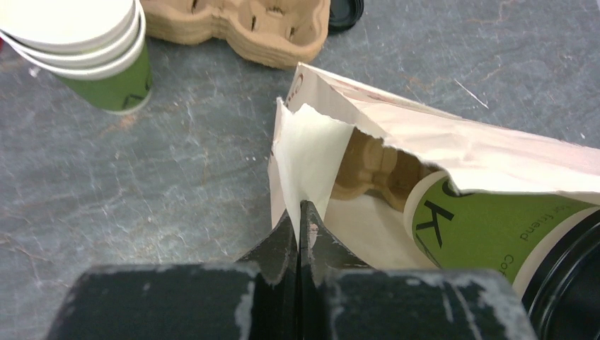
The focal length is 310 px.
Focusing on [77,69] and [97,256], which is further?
[97,256]

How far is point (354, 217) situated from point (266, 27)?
0.231 m

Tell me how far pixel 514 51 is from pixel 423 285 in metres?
0.621

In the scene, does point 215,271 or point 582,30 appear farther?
point 582,30

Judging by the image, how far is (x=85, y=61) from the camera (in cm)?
20.0

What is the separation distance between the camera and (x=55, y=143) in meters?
0.290

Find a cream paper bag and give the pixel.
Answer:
[452, 142]

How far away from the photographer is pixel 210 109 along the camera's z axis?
0.340m

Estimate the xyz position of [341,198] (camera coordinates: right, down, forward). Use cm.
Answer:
(3.7, 2.8, 30.9)

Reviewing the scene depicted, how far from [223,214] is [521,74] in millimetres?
519

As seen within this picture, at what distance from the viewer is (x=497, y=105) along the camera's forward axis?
0.468 m

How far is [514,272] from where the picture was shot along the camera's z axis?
0.134 meters

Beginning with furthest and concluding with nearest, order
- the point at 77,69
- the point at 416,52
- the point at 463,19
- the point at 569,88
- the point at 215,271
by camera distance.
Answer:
the point at 569,88
the point at 463,19
the point at 416,52
the point at 77,69
the point at 215,271

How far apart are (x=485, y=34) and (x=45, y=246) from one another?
0.643m

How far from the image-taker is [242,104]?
1.152ft

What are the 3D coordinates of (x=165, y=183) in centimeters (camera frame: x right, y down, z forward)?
(-14.2, 1.2, 31.0)

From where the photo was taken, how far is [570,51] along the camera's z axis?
551 millimetres

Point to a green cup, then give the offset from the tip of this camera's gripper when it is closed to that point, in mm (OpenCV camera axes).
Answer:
(488, 230), offset (94, 11, 4)

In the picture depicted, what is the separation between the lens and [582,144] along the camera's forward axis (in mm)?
508
